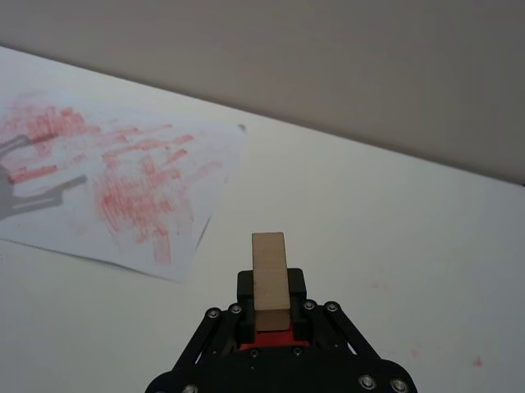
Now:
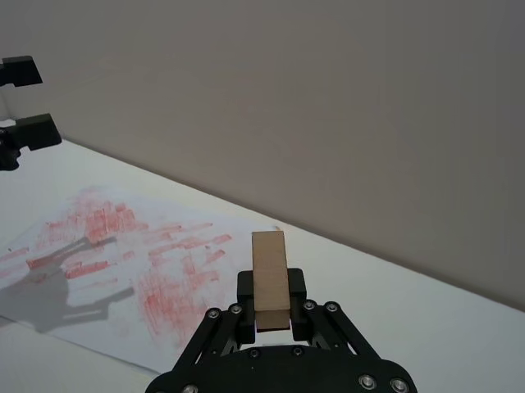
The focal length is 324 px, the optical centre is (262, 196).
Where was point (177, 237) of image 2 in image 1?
[133, 139]
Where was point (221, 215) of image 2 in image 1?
[180, 117]
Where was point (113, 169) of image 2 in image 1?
[54, 72]
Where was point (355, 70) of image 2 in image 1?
out of view
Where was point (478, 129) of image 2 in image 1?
out of view
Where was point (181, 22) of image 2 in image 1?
out of view
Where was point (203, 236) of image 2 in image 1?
[161, 137]
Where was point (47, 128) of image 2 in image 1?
out of view
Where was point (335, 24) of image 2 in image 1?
out of view
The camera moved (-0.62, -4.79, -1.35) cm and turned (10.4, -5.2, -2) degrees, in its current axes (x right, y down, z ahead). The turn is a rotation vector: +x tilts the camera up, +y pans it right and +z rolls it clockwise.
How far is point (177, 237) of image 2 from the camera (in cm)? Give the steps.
In image 1: (133, 139)
Lens distortion: small
With the camera's turn undone = (133, 139) rotated by (-10.4, 5.2, 2) degrees = (169, 195)
Parallax in y = 195 - 237 = -42 px
Pixels from centre = 195 - 196 = -1 px
Depth = (focal length * move down - pixels from centre * move ahead) / parallax = (324 * (-4.79) - (-1) * (-1.35)) / (-42) = (-1551.96 - 1.35) / (-42) = -1553.31 / (-42) = 37.0 cm
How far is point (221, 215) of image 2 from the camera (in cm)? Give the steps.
In image 1: (180, 117)
Lens distortion: small
With the camera's turn undone = (180, 117) rotated by (-10.4, 5.2, 2) degrees = (214, 176)
Parallax in y = 176 - 215 = -39 px
Pixels from centre = 176 - 196 = -20 px
Depth = (focal length * move down - pixels from centre * move ahead) / parallax = (324 * (-4.79) - (-20) * (-1.35)) / (-39) = (-1551.96 - 27) / (-39) = -1578.96 / (-39) = 40.5 cm
